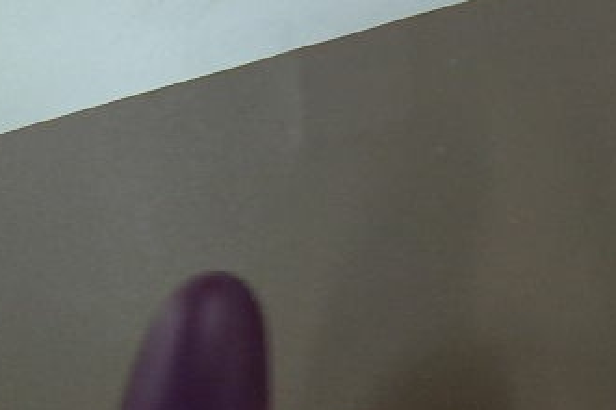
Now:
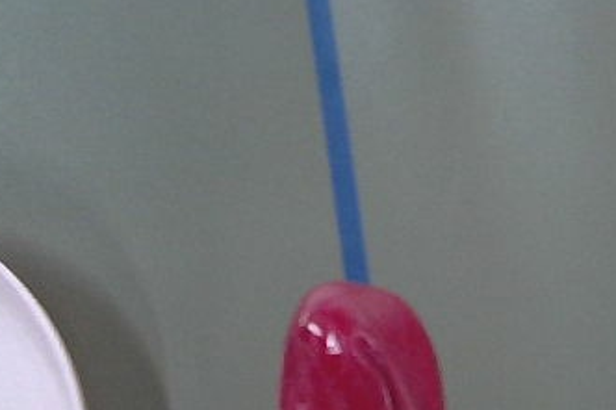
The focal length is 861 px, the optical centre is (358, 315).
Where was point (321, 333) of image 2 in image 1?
out of view
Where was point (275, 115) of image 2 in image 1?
out of view
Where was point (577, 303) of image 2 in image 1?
out of view
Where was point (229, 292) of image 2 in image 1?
out of view
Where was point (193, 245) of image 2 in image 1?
out of view
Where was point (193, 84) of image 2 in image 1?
out of view
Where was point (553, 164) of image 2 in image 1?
out of view
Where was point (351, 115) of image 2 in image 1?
out of view
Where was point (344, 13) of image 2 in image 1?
out of view
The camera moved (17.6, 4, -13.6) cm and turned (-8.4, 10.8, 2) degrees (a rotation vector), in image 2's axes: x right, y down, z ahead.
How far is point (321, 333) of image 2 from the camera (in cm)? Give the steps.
Same point in image 1: out of view, so can't triangulate
Depth ≈ 14.0 cm
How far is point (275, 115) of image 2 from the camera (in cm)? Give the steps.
Same point in image 1: out of view, so can't triangulate
Depth ≈ 35.5 cm
